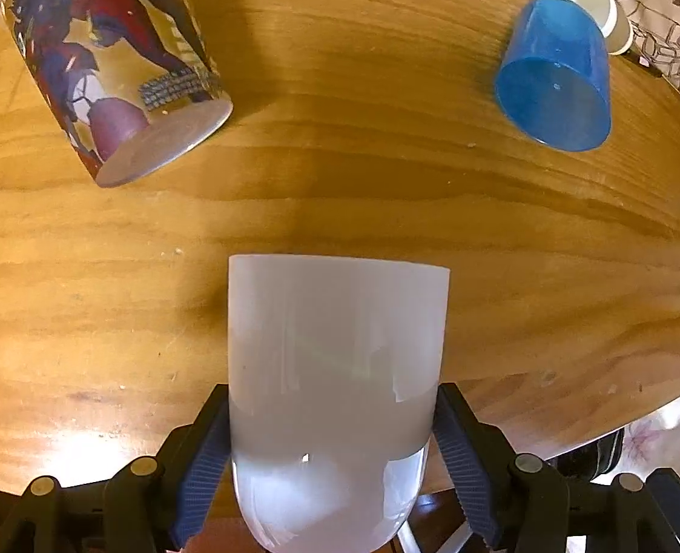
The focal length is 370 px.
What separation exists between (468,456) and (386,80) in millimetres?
166

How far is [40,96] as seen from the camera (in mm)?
118

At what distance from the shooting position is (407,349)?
84mm

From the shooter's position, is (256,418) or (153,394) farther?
(153,394)

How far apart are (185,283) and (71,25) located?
4.15 inches

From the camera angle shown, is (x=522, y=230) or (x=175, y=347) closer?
(x=175, y=347)

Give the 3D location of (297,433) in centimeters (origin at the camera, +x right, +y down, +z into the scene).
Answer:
(-1.0, 3.6, 8.0)

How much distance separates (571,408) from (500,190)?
0.146 metres

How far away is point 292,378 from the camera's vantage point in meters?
0.079

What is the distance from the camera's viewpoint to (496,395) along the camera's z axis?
0.581 feet

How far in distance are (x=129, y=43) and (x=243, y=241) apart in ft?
0.287

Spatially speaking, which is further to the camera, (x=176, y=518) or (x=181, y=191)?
(x=181, y=191)

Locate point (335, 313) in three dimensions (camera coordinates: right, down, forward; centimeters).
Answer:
(-0.1, 0.8, 7.8)

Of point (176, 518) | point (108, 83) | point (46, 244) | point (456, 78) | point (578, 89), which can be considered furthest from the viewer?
point (456, 78)

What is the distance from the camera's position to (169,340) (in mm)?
134

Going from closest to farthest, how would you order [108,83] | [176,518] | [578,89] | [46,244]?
[176,518] → [108,83] → [46,244] → [578,89]

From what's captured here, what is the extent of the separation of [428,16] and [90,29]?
0.598 ft

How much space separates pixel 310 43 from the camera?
0.512ft

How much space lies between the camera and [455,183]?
0.174 metres

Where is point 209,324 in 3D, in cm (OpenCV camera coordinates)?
(-5.1, 1.9, 13.9)

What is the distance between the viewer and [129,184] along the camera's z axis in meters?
0.132

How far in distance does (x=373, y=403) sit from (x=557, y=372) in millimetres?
169

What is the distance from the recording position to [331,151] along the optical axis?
0.157 m
